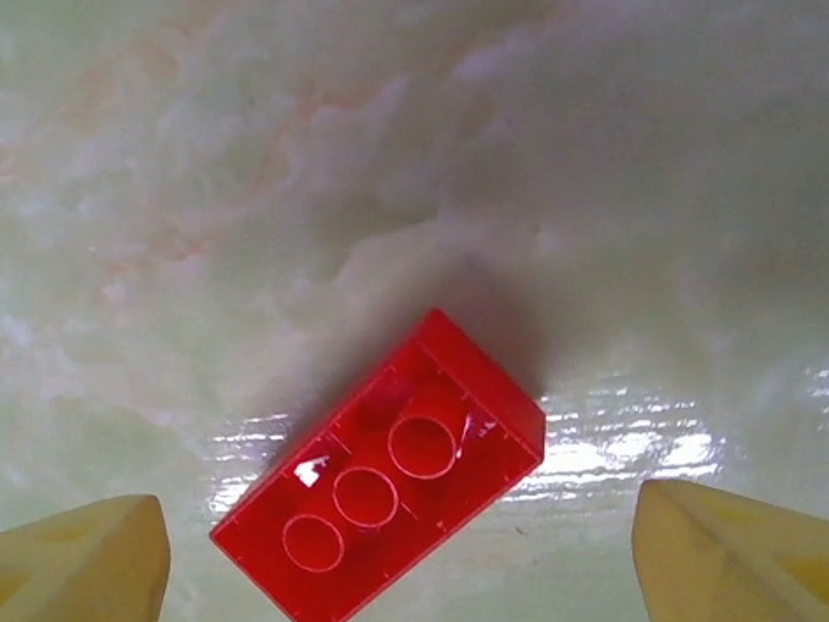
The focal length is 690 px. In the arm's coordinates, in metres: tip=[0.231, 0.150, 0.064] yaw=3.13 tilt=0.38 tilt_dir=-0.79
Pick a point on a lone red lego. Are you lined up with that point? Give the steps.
Lone red lego: at (382, 471)
Going straight down, the gripper lands at: (445, 426)
Error right in the picture ≈ -0.012 m
Error up in the picture ≈ -0.010 m
Picture right, in the arm's axes = (cos(yaw), sin(yaw)) = (cos(3.13), sin(3.13)) = (-1.000, 0.012)
Picture up, in the arm's axes = (-sin(yaw), cos(yaw)) = (-0.012, -1.000)
Move = error right * picture right + error up * picture up = -0.012 * (-1.000, 0.012) + (-0.010) * (-0.012, -1.000) = (0.012, 0.010) m
Goal = tip + move = (0.231, 0.150) + (0.012, 0.010) = (0.243, 0.160) m
Distance to move = sqrt(0.012^2 + 0.010^2) = 0.016 m
Lined up (within 0.02 m)? 0.016 < 0.02, so yes
